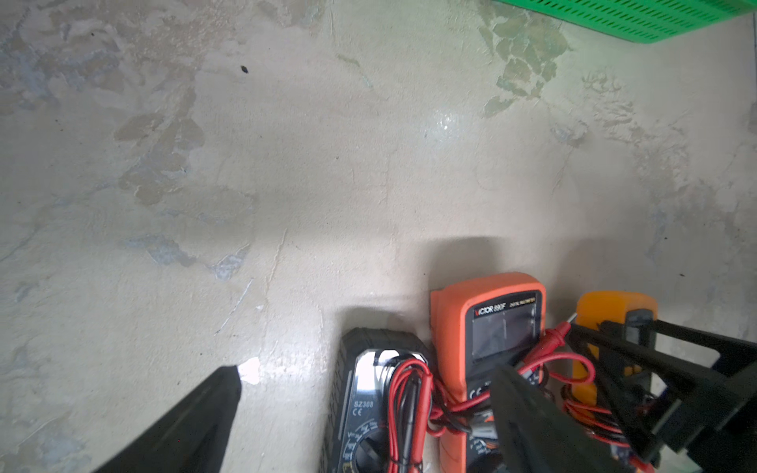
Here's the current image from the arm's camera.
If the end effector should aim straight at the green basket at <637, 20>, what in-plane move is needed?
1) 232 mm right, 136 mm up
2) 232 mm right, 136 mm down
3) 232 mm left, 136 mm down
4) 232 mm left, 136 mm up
1
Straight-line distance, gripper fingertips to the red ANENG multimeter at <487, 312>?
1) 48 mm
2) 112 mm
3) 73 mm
2
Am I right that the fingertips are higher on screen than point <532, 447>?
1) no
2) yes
2
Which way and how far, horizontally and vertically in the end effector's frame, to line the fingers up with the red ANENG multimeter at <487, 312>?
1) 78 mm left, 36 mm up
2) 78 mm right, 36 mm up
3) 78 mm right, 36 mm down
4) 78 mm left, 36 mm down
3
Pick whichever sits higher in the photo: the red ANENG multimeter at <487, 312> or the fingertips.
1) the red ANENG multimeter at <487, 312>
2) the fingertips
1
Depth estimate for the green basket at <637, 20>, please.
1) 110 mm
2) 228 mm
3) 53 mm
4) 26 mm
2
